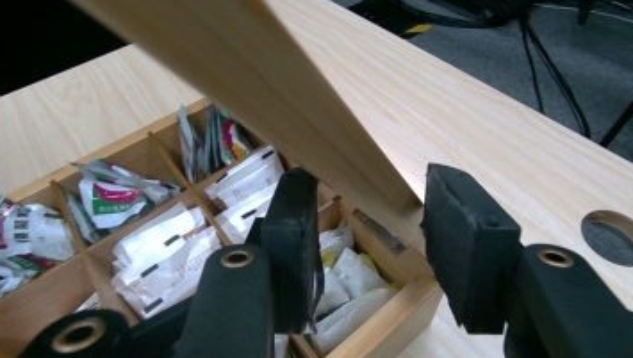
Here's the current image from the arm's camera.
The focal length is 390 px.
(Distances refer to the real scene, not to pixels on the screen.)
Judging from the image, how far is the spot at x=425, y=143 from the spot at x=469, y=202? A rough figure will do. about 12 in
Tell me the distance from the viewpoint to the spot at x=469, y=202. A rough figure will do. about 3 in
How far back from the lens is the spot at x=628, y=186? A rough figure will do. about 12 in
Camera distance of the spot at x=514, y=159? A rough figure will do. about 14 in
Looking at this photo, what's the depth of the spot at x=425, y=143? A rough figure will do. about 14 in
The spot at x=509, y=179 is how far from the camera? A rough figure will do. about 13 in
